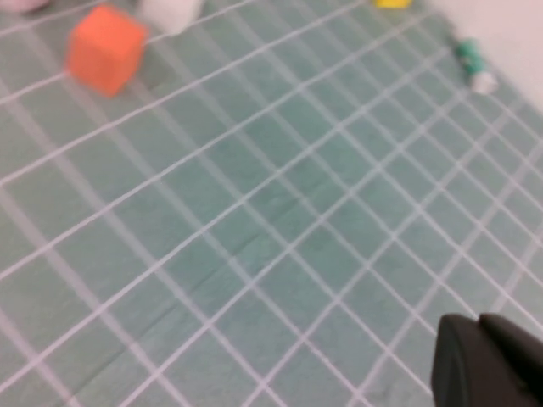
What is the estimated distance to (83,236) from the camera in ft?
1.008

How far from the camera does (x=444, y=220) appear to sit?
40.6cm

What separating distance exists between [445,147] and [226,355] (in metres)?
0.274

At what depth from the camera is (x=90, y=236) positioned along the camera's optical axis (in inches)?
12.15

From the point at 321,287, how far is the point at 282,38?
9.17 inches

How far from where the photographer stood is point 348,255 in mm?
355

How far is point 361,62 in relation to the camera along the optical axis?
0.466 metres

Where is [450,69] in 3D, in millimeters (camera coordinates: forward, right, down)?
(509, 183, -140)

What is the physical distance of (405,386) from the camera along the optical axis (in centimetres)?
32.3

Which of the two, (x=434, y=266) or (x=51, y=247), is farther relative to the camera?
(x=434, y=266)

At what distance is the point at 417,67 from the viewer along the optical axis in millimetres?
491

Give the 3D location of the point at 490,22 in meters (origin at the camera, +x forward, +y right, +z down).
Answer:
(0.524, 0.229, -0.192)

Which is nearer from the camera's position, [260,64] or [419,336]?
[419,336]

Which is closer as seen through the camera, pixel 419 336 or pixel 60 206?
pixel 60 206

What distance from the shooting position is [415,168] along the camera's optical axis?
423 millimetres

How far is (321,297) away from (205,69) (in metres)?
0.199

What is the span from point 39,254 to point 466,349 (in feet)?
0.848

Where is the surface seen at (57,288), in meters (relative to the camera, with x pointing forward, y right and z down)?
(0.288, -0.115, 0.043)

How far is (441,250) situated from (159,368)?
226 millimetres

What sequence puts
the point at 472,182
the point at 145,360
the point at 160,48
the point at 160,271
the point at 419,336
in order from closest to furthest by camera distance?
the point at 145,360
the point at 160,271
the point at 419,336
the point at 160,48
the point at 472,182

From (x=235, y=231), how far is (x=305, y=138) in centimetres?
10.3

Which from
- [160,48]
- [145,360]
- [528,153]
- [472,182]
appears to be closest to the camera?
[145,360]

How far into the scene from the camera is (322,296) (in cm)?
33.1
